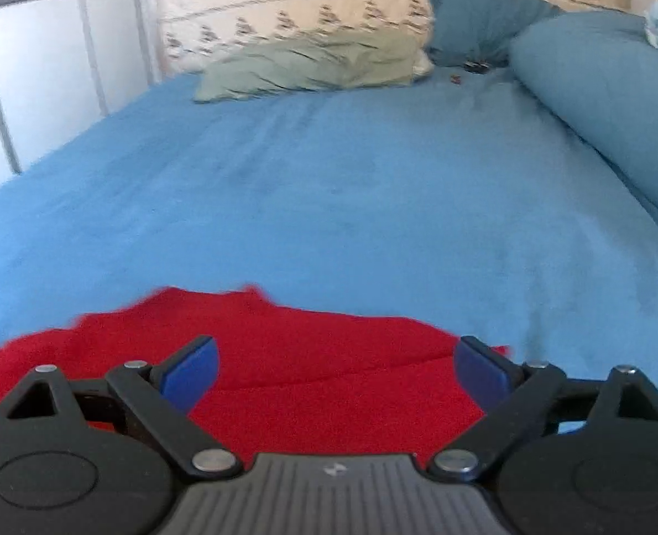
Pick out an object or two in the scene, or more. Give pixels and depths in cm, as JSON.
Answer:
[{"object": "white wardrobe", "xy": [52, 42], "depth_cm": 95.9}, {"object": "dark teal pillow", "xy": [478, 14], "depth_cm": 100.4}, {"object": "long teal bolster", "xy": [649, 108], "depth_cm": 34.6}, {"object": "pale green pillow", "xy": [312, 67], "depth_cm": 95.0}, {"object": "blue bedsheet", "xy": [356, 191], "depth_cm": 48.2}]

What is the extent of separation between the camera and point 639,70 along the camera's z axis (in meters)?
0.376

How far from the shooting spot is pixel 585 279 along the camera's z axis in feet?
0.977

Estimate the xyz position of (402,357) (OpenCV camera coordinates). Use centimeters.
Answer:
(5.0, 6.1, 27.0)

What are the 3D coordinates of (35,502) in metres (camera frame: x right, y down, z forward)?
(-0.042, 0.035, 0.040)

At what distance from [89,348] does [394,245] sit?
293mm

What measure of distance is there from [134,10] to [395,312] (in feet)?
5.860

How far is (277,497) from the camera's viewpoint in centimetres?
5.1

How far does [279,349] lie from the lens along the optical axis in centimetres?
28.8

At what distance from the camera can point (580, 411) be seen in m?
0.079

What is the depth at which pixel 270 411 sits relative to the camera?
24.4cm

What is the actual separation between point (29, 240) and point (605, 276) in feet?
2.287

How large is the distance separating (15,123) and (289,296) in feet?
3.626

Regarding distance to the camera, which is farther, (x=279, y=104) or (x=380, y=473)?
(x=279, y=104)

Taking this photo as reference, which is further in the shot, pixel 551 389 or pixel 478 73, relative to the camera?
pixel 478 73

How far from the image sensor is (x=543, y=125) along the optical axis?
0.607m

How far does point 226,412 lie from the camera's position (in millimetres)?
244

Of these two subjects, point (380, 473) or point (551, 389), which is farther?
point (551, 389)
